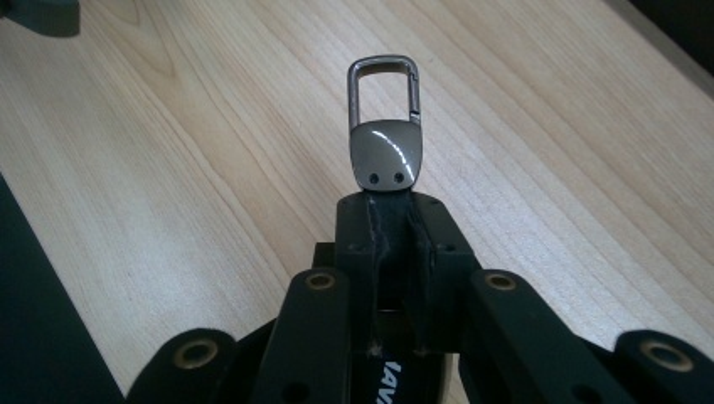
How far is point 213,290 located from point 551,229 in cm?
15.2

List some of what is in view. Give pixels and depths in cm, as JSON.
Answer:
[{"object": "dark metal snap clasp", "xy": [384, 152], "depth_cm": 8.5}]

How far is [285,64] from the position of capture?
0.18 metres

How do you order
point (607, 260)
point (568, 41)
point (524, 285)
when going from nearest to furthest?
point (524, 285) → point (607, 260) → point (568, 41)

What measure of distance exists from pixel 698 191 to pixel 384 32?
15.8cm

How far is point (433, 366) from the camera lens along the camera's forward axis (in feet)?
0.26

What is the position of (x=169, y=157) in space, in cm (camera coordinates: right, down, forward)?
(-9.2, -2.2, 17.8)

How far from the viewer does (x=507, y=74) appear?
0.17m

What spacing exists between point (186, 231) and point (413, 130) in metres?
0.13

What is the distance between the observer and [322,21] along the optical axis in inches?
7.36

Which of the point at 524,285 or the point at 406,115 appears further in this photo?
the point at 406,115

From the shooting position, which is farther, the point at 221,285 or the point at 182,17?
the point at 182,17

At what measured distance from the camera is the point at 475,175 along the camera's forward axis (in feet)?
0.54

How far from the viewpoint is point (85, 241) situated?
0.17 meters

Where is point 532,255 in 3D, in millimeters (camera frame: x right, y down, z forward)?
(76, 23, 157)

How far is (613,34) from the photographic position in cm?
17.4

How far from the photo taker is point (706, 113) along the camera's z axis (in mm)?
163

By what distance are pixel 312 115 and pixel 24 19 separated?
11.1 cm
